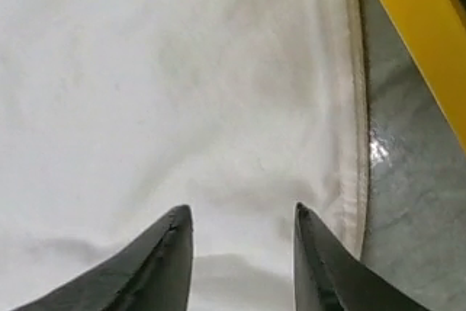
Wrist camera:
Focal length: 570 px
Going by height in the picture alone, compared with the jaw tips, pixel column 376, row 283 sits lower.
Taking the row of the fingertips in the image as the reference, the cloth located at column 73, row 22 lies above it.
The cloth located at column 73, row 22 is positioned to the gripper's left.
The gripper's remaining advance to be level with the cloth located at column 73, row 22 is 8.8 cm.
